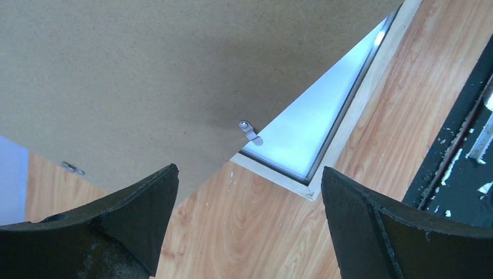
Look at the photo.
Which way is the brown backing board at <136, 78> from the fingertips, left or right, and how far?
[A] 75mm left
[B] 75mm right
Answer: A
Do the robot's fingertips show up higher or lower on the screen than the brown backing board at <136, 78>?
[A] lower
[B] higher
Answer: A
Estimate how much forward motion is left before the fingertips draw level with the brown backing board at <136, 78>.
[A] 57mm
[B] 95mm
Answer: A
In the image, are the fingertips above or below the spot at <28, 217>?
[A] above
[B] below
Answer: A
